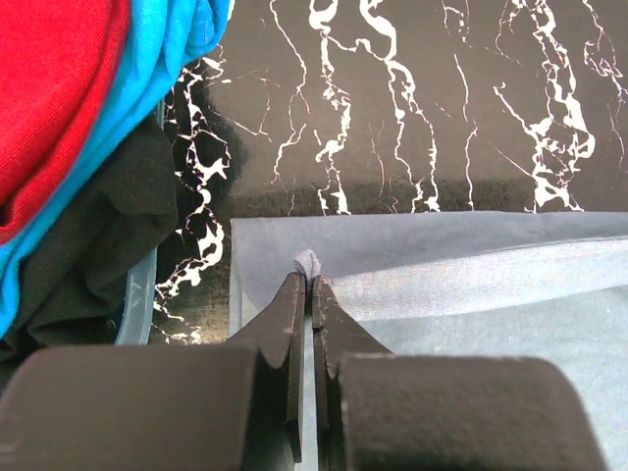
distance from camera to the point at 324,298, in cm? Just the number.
11.8
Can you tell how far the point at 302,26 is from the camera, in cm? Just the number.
27.7
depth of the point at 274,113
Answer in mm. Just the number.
266
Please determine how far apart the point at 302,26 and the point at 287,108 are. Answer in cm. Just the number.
6.5
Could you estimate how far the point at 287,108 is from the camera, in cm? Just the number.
26.8
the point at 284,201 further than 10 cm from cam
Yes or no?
Yes
